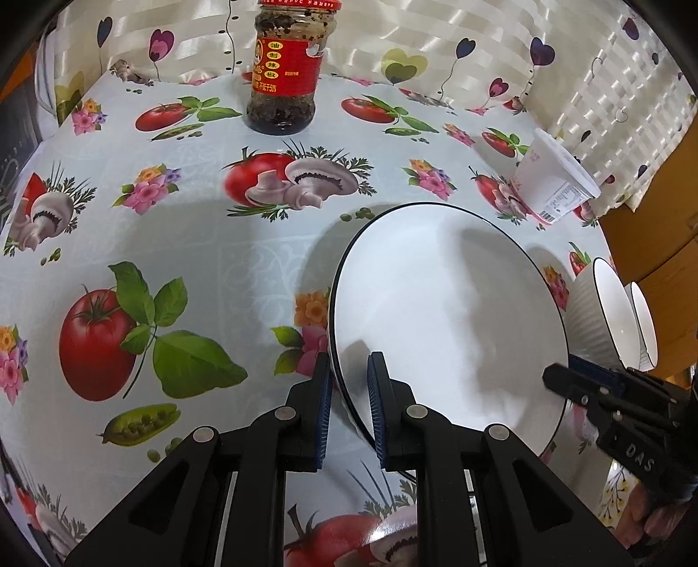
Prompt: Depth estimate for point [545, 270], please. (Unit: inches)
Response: 8.9 inches

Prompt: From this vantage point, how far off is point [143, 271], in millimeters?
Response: 127 millimeters

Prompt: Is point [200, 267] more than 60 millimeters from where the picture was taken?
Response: yep

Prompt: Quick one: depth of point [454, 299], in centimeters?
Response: 16.7 centimeters

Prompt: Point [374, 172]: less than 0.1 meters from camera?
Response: nope

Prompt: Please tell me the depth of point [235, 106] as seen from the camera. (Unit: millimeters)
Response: 223 millimeters

